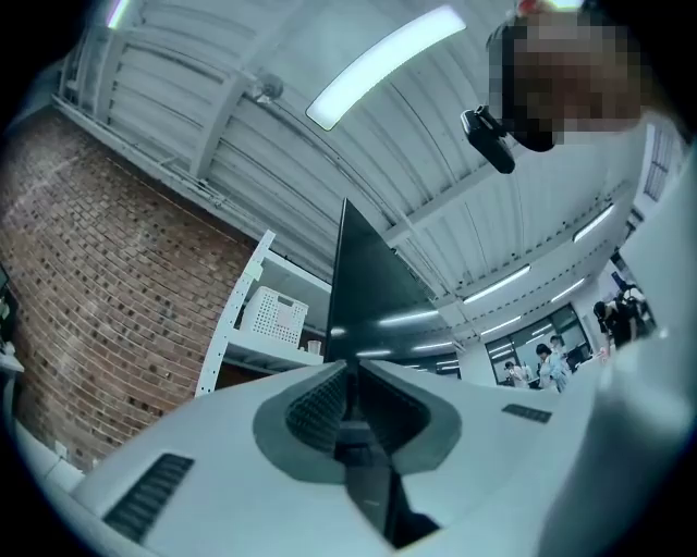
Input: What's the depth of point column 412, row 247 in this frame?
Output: 7 feet
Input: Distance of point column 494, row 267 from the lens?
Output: 7 feet
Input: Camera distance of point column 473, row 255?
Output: 7 feet
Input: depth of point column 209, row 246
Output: 4 feet
